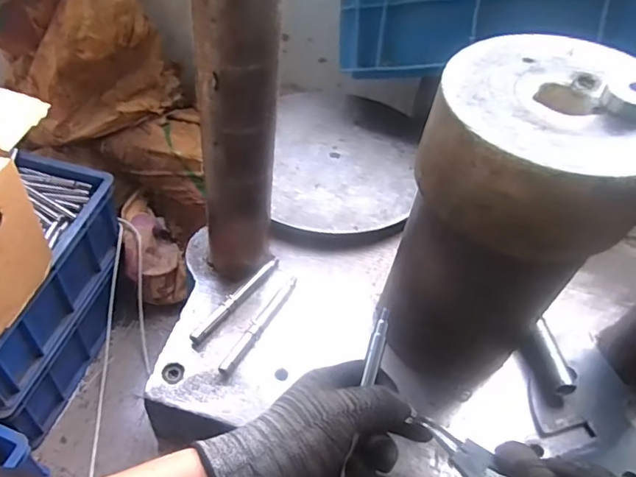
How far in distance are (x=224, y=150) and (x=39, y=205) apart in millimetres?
545

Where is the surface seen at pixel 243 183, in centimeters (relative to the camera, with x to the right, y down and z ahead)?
(-7.0, -4.7, 47.7)

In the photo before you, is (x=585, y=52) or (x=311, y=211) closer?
(x=585, y=52)

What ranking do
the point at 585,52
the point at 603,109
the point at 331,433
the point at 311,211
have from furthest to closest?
the point at 311,211 → the point at 585,52 → the point at 603,109 → the point at 331,433

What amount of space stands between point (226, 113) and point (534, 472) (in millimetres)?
325

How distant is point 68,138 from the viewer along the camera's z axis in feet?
3.320

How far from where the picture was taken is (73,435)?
0.853 metres

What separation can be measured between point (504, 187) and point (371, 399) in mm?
150

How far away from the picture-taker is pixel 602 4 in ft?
2.068

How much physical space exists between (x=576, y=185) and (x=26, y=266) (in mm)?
639

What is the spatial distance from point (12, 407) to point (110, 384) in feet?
0.695

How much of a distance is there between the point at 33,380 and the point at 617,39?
88.1cm

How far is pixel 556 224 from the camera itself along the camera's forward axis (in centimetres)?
34.4

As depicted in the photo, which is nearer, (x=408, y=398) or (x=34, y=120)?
(x=408, y=398)

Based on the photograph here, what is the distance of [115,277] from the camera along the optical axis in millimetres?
954

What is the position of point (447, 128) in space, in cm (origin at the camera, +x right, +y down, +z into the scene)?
(7.8, -6.7, 36.3)

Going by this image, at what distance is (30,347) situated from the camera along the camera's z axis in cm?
76.1

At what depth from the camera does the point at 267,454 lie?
1.035 feet

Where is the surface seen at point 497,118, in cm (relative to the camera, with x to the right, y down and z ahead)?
(10.2, -6.8, 34.7)

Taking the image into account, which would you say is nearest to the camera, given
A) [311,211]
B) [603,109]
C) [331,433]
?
[331,433]

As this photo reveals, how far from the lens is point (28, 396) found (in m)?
0.764

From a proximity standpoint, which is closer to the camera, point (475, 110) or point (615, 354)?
point (475, 110)

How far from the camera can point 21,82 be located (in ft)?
3.336
